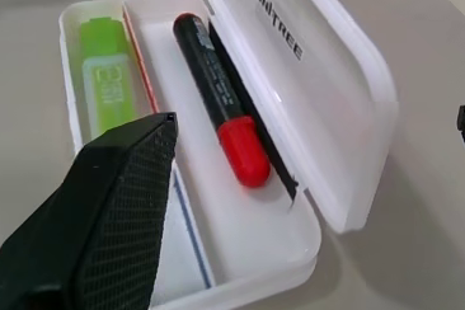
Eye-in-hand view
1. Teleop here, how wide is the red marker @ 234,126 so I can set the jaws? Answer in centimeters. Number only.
1.6
